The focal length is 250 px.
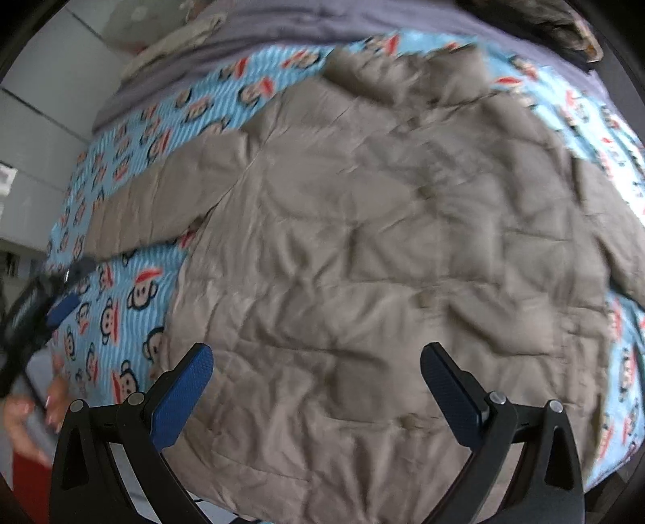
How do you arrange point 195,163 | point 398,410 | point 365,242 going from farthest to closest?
point 195,163, point 365,242, point 398,410

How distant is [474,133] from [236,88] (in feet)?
1.326

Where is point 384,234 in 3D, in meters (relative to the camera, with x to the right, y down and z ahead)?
(0.060, -0.036, 0.215)

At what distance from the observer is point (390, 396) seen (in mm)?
176

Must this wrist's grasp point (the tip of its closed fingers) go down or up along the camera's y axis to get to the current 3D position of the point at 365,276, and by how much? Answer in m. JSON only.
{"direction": "up", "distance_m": 0.035}

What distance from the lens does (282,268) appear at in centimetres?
23.2

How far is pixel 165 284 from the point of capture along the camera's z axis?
0.298 meters

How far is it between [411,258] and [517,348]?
0.429 ft

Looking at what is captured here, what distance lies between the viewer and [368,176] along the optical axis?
0.773 feet

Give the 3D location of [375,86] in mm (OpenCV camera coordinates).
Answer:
(70, -229, 230)

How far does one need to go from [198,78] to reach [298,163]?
47.2 centimetres

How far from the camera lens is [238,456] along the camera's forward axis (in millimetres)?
182

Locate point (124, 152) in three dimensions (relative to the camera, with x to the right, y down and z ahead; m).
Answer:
(-0.487, -0.307, 0.421)

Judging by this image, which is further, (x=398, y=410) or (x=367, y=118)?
(x=367, y=118)

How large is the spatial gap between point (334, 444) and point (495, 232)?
24.1cm

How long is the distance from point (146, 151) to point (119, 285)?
0.944ft

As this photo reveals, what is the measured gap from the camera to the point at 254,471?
174 mm

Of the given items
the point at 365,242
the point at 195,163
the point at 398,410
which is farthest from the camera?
the point at 195,163

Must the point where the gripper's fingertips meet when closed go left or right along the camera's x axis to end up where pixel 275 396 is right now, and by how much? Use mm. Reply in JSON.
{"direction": "left", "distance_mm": 39}

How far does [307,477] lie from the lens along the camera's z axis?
0.167 m

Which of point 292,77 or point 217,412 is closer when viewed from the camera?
point 217,412

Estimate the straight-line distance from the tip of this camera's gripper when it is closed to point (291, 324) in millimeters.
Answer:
89

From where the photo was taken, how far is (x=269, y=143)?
0.882 feet

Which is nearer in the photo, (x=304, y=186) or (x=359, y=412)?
(x=359, y=412)

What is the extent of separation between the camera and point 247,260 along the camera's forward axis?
0.800 feet

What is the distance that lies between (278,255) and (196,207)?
137 mm

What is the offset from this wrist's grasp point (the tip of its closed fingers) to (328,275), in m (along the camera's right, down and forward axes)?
(0.008, -0.036, 0.089)
